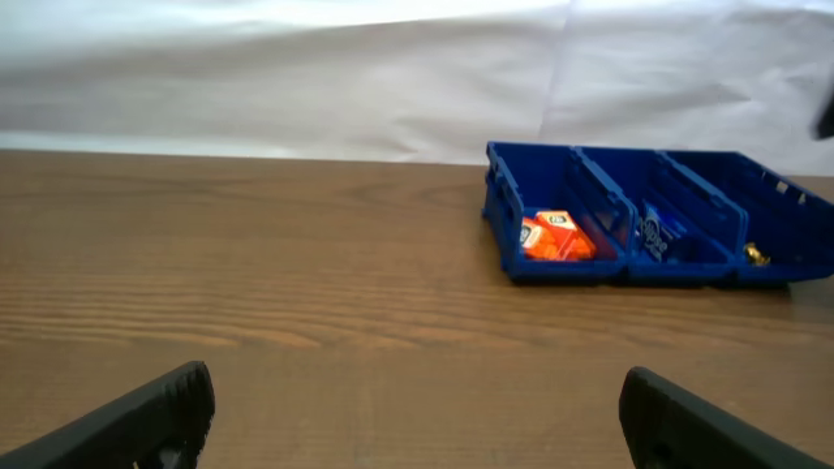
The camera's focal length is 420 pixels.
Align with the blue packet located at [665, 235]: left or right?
Right, that's it.
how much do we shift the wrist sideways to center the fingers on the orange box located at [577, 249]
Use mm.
Just about 138 millimeters to the right.
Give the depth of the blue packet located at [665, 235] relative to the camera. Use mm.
Estimated at 401 millimeters.
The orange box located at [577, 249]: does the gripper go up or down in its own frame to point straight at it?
The gripper should go down.
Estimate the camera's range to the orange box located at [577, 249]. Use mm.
Roughly 386 millimeters from the viewpoint.
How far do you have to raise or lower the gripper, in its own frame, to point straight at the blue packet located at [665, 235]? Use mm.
Shift 105 millimeters down.
